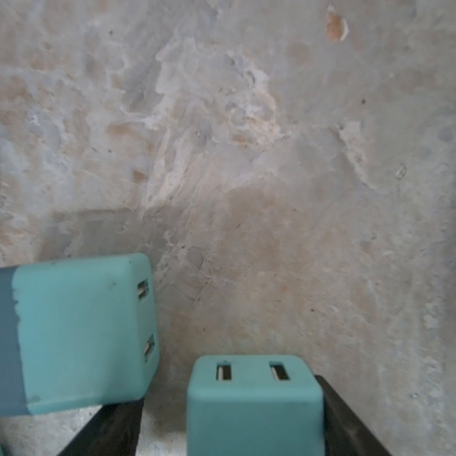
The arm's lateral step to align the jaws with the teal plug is 1.1cm right.
